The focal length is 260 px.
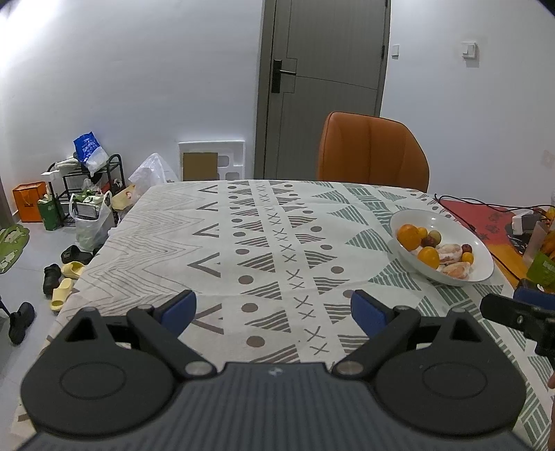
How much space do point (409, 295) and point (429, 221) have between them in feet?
0.658

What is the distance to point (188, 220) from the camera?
422 millimetres

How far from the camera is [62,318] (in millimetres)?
213

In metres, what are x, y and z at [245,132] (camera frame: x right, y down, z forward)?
(-0.195, -0.665, 1.627)

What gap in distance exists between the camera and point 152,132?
1.528 m

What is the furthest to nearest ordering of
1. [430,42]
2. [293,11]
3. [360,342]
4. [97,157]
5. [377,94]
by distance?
[377,94]
[97,157]
[293,11]
[430,42]
[360,342]

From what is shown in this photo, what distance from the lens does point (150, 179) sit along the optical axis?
1.474 m

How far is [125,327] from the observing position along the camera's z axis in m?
0.082

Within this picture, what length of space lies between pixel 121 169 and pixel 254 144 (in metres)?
0.985

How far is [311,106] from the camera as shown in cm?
157.5

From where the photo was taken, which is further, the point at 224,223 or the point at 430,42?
the point at 430,42

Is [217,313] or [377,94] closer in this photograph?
[217,313]

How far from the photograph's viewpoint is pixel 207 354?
220 mm

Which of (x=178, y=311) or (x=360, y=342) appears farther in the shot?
(x=360, y=342)

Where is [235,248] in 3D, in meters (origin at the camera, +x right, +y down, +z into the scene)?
(-0.055, 0.023, 0.355)

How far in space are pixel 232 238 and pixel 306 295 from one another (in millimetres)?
142

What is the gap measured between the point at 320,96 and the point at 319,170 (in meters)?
1.075

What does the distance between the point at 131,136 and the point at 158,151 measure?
0.236 m

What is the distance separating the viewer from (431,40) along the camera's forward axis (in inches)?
36.34

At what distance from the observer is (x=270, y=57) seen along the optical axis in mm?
1374

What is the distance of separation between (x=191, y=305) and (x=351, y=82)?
1.830 meters

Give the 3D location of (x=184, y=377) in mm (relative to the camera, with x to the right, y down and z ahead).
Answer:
(-23, 37, 55)

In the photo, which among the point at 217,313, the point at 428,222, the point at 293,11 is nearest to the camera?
the point at 217,313
